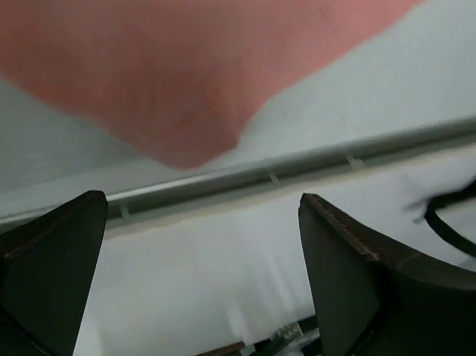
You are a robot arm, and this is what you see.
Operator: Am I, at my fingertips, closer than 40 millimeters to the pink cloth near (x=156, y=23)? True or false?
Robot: false
